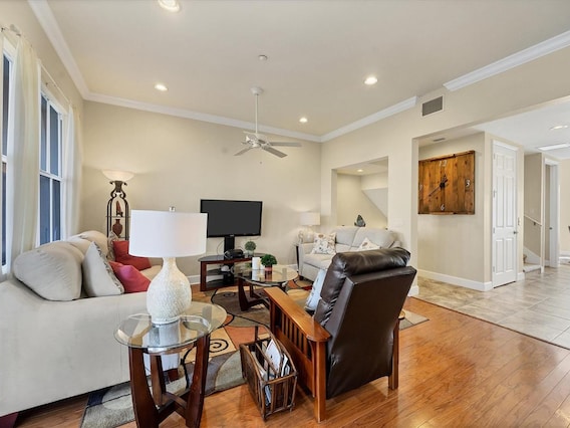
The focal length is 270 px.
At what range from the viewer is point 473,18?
87.7 inches

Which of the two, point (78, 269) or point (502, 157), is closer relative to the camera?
point (78, 269)

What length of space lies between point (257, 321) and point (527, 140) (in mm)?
5732

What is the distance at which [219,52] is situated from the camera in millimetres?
2888

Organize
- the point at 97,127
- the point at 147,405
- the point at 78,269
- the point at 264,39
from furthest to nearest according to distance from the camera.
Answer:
the point at 97,127 → the point at 264,39 → the point at 78,269 → the point at 147,405

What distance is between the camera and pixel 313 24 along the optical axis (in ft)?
7.86

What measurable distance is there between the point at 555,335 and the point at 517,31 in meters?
3.05

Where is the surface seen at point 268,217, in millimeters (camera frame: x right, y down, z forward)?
(-321, 71, 5424)

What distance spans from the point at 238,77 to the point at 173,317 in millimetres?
2959

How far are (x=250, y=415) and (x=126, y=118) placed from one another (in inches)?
173

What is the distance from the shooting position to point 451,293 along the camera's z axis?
4.11m

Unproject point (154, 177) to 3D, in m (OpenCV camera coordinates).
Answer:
(-2.13, -0.60, 4.48)

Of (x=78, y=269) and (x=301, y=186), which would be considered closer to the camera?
(x=78, y=269)

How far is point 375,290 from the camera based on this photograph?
1.53m

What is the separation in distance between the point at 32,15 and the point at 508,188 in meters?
6.69

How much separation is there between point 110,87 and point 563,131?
7.12 m

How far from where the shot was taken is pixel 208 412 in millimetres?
1727

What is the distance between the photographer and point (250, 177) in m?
5.25

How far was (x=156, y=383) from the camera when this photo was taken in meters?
1.70

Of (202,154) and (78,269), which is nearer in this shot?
(78,269)

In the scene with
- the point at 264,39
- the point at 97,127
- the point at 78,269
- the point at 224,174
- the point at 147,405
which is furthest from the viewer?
the point at 224,174

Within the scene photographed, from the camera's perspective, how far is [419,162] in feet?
17.5

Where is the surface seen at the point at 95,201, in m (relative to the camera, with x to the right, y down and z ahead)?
(-2.81, -0.19, 4.12)
